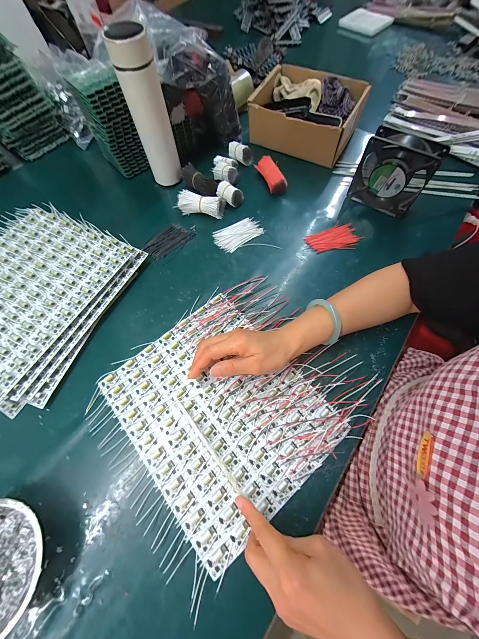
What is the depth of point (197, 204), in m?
0.471
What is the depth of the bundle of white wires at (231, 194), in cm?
49.7
